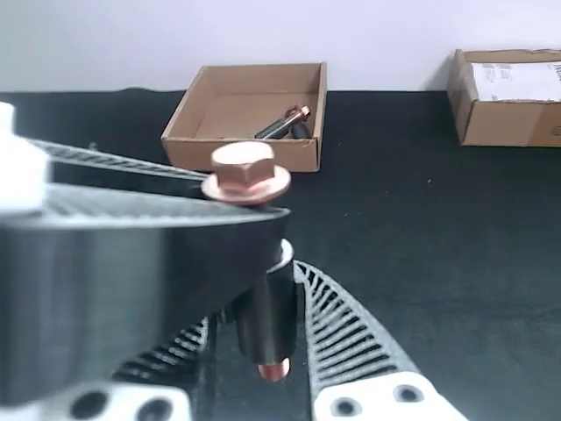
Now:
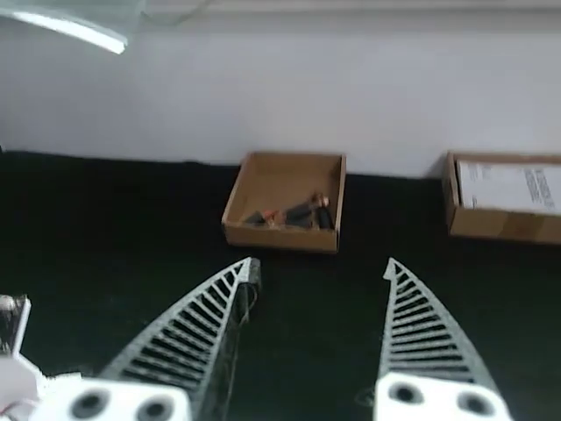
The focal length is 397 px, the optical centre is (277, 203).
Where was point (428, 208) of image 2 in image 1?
[432, 120]
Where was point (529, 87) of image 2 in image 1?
out of view
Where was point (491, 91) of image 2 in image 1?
out of view
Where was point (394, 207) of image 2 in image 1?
[390, 122]
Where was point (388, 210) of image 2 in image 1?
[382, 125]
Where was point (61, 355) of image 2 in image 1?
out of view
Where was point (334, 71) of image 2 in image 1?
out of view
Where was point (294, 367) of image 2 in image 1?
hidden
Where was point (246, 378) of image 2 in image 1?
hidden
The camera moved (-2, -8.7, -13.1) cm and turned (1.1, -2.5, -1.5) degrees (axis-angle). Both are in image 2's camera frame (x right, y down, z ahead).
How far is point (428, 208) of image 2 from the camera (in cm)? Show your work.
Match in image 1: (432, 120)
Lens distortion: small
Without the rotation = (432, 120) rotated by (-1.1, 2.5, 1.5) degrees = (454, 131)
Parallax in y = 131 - 208 = -77 px
Pixels from centre = 131 - 203 = -72 px
Depth = (focal length * move down - pixels from centre * move ahead) / parallax = (397 * (-8.7) - (-72) * (-13.1)) / (-77) = (-3453.9 - 943.2) / (-77) = -4397.1 / (-77) = 57.1 cm
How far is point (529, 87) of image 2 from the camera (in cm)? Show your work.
Match in image 1: out of view, so can't triangulate
Depth by eye ≈ 50.1 cm
